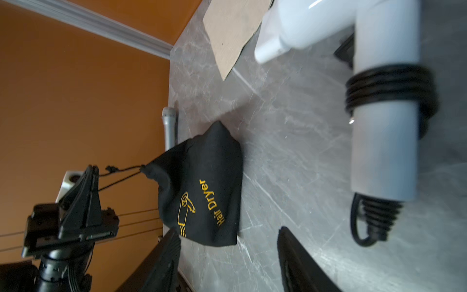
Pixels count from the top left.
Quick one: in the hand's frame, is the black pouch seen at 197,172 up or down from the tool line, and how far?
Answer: down: 6.6 cm
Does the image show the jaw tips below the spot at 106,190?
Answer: yep
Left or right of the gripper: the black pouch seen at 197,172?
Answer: left
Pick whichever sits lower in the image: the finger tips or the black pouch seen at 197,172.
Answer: the finger tips
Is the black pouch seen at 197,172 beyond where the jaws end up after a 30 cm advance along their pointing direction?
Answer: nope
